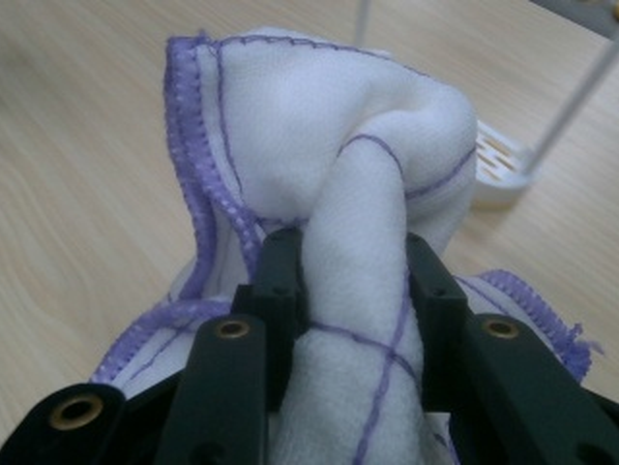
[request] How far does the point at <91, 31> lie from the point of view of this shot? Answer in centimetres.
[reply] 36.6 centimetres
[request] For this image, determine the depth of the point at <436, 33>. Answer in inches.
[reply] 16.2 inches
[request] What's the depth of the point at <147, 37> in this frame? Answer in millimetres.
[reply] 369 millimetres
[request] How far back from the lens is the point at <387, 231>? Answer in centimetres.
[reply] 8.8 centimetres
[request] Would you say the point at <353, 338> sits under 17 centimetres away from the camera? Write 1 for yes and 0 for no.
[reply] 1
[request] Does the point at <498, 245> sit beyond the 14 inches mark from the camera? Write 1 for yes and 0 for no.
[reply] 0
